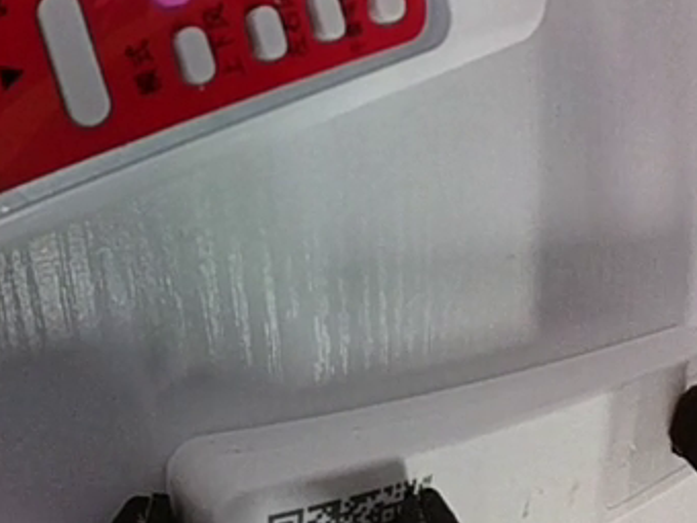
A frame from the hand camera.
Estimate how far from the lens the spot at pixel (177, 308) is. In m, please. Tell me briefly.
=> The spot at pixel (177, 308) lies at roughly 0.097 m from the camera.
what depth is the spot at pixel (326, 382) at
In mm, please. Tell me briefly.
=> The estimated depth of the spot at pixel (326, 382) from the camera is 114 mm.
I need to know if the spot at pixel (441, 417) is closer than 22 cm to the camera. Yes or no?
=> yes
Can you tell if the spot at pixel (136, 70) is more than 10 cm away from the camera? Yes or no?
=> no
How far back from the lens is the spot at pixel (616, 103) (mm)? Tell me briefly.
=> Measured from the camera, the spot at pixel (616, 103) is 149 mm away.
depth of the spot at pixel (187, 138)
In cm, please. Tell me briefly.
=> In camera coordinates, the spot at pixel (187, 138) has a depth of 7.7 cm.
